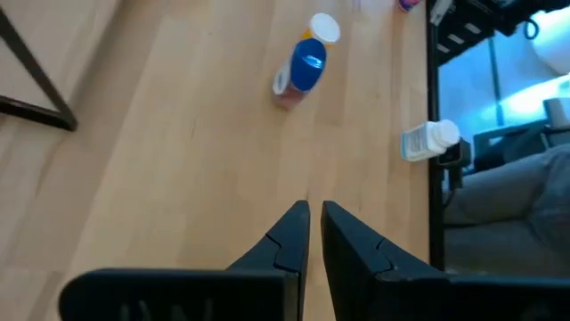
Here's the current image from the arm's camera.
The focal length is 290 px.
- Is the gap between the camera and the point at (342, 160) smaller than 1000 millimetres? Return JSON.
- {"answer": true}
- Is the gap between the camera and the point at (26, 267) smaller than 200 millimetres? Return JSON.
- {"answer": false}
- Is the gap between the camera and the point at (424, 68) smaller than 870 millimetres? Return JSON.
- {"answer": true}
- Is the gap between the camera and the point at (423, 249) smaller than 290 millimetres? Return JSON.
- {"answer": false}
- Is the gap between the camera and the point at (501, 156) smaller than 400 millimetres? Return JSON.
- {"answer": false}
- Is the gap between the camera and the point at (408, 164) smaller than 710 millimetres? Return JSON.
- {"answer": true}
- What is the depth value of the point at (431, 251) (mm)? Return JSON.
- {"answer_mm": 455}
- What distance is there between the point at (423, 249) and the point at (342, 160) (mm)? Return JSON.
- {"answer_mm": 193}
